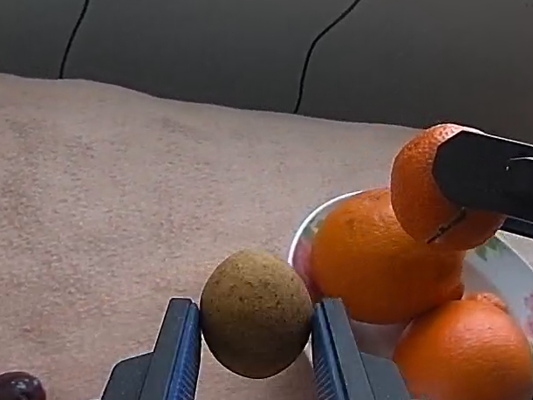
Q: If motion from the brown round fruit @ (x=256, y=326)'s position to the big orange @ (x=375, y=260)'s position continued one more equal step, would it end up to the right or left of the big orange @ (x=375, y=260)?
A: right
Q: In the camera image, which way does the gripper travel when it goes straight from the big orange @ (x=375, y=260) over to the brown round fruit @ (x=256, y=326): right or left?
A: left
Q: If an editor dragged the two together until they overlapped, respecting occlusion by depth, which of the big orange @ (x=375, y=260) or the brown round fruit @ (x=256, y=326) would get covered?
A: the big orange
